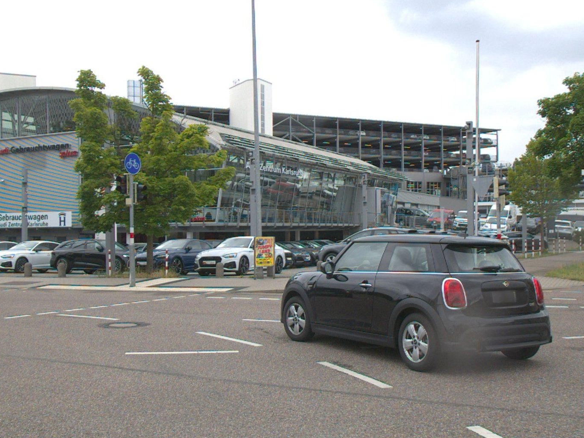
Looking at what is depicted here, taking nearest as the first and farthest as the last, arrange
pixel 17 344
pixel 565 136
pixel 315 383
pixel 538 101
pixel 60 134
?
1. pixel 315 383
2. pixel 17 344
3. pixel 565 136
4. pixel 538 101
5. pixel 60 134

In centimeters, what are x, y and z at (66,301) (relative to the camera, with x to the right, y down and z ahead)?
(-525, 184, 1586)

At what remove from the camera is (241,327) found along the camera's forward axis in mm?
10961

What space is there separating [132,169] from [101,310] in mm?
7077

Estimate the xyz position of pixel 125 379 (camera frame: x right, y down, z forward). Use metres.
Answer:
(-1.68, 1.55, 6.92)

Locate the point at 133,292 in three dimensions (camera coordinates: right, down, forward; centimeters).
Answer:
(-424, 188, 1837)

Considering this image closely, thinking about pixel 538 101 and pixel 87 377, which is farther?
pixel 538 101

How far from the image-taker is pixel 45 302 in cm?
1578

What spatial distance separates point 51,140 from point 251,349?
44530 mm

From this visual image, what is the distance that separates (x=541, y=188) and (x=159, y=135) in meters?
25.7

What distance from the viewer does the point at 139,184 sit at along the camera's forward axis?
21.4 meters

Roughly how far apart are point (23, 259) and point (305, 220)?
25872 millimetres

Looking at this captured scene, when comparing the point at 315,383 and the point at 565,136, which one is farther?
the point at 565,136

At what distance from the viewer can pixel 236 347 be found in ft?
29.3

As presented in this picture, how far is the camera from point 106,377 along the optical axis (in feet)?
22.9

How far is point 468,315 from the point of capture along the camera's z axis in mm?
6887

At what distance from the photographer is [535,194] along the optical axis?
3903cm

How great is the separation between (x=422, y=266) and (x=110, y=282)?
50.1 ft

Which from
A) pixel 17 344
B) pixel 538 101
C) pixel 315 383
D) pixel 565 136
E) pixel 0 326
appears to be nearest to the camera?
pixel 315 383

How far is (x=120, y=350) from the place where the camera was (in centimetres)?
873

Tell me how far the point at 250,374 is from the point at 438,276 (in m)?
2.21

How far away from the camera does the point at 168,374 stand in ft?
23.4

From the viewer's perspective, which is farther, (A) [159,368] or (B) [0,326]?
(B) [0,326]
